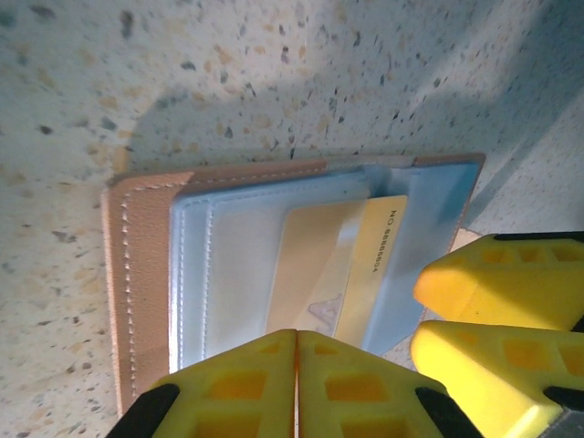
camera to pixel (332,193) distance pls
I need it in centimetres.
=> 10.2 centimetres
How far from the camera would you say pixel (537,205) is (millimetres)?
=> 277 millimetres
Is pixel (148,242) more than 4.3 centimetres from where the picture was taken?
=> yes
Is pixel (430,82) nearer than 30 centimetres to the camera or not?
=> yes
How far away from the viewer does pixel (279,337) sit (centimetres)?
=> 8.3 centimetres
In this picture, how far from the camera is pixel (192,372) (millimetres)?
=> 67 millimetres
